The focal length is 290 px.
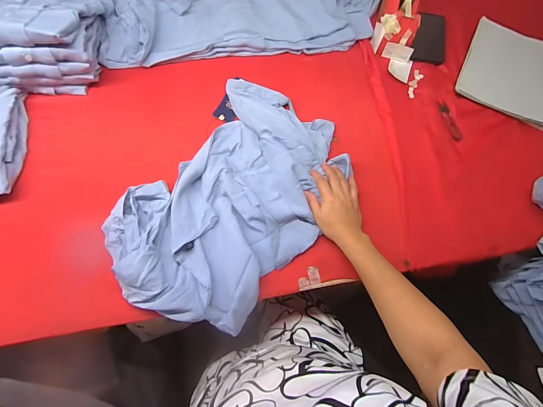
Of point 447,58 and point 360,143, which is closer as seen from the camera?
point 360,143

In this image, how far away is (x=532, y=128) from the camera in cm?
62.9

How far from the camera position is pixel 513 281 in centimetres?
57.9

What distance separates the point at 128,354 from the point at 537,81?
137.8 centimetres

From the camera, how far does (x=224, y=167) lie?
1.760 ft

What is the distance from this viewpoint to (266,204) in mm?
514

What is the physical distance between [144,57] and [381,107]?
54.0cm

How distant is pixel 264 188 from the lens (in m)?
0.545

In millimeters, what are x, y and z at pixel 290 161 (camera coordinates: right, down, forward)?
(35, -77, 525)

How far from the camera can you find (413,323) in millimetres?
384

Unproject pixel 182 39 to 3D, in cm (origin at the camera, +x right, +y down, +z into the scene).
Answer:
(-22.0, -40.4, 70.3)

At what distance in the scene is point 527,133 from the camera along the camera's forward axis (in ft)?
2.036

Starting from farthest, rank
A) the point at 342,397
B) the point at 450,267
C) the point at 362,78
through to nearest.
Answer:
1. the point at 362,78
2. the point at 450,267
3. the point at 342,397

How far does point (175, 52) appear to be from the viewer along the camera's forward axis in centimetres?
69.0

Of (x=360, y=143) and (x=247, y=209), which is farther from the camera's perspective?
(x=360, y=143)

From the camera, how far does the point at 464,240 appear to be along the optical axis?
1.696 feet

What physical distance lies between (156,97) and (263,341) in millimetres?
582

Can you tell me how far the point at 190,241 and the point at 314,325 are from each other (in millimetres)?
282

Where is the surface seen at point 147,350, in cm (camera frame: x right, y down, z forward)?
(-42.5, 50.3, 97.6)

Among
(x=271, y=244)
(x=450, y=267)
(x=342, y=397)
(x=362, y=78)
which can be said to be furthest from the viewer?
(x=362, y=78)

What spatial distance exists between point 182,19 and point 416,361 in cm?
84.3

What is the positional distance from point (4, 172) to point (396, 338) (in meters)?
0.718

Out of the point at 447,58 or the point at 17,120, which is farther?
the point at 447,58
